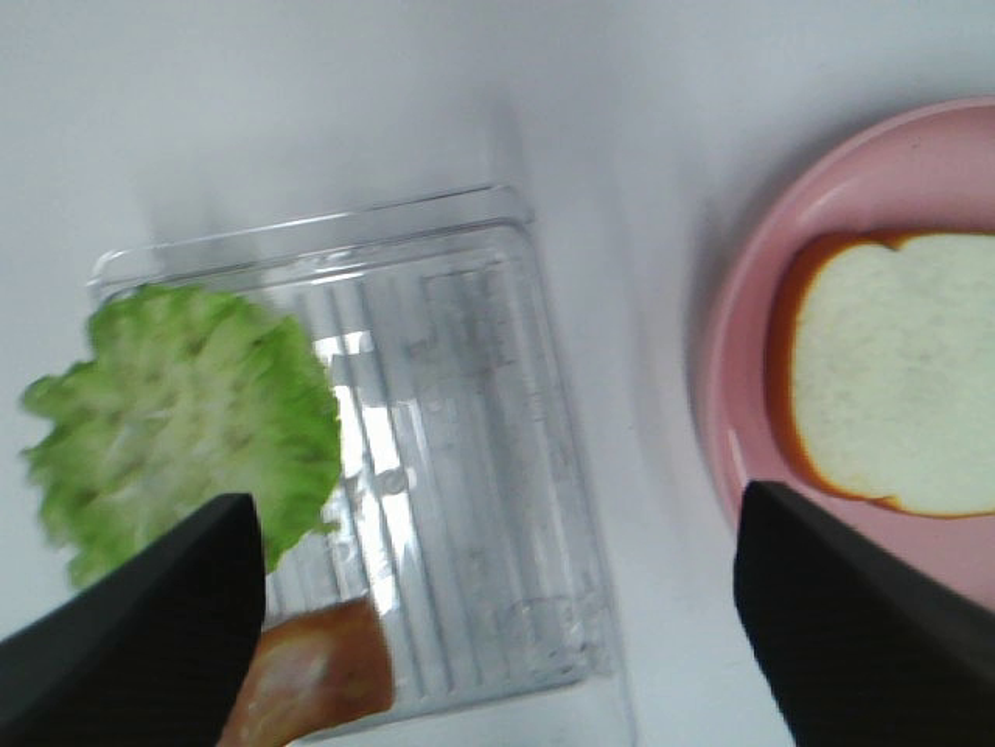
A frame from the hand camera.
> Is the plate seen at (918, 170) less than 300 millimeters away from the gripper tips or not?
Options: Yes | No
Yes
